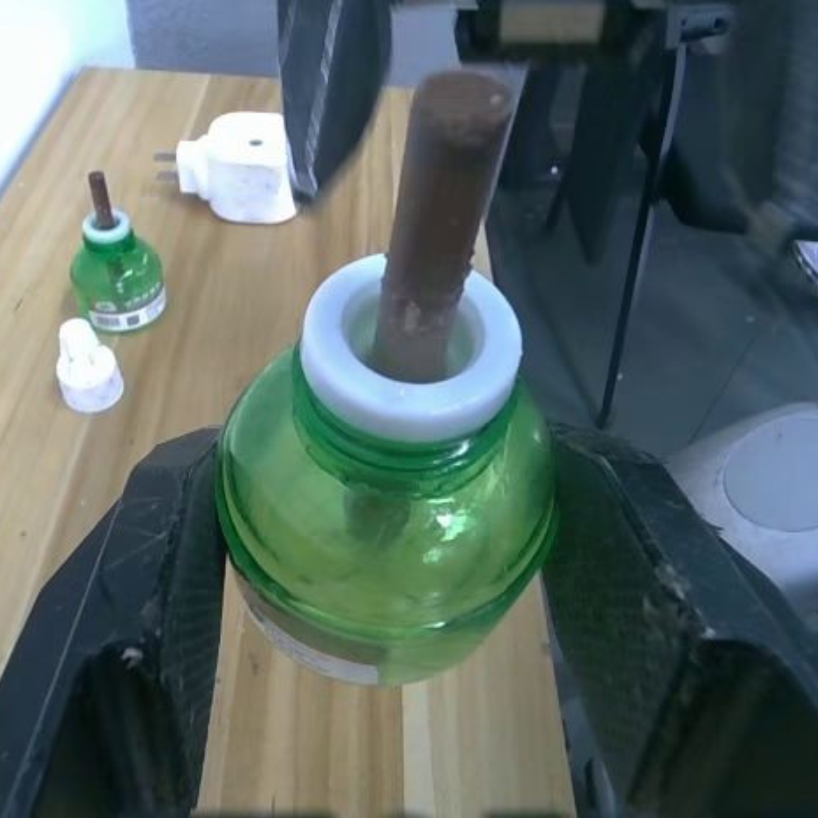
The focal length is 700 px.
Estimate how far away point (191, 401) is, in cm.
31.8
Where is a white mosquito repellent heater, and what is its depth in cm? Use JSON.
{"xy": [237, 164], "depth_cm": 38.6}
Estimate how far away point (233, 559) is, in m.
0.085
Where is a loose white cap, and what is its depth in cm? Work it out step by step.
Location: (87, 369)
Edge pixels: (57, 375), (114, 356)
Apparent span = √((114 - 57)² + (375 - 356)²) = 60 px
Physical span ≈ 2.6 cm
Distance from the camera = focal length · physical span / apparent span = 700 · 2.6 / 60 = 30.3 cm
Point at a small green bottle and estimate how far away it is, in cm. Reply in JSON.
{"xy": [381, 510], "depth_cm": 7.3}
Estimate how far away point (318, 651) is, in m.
0.085
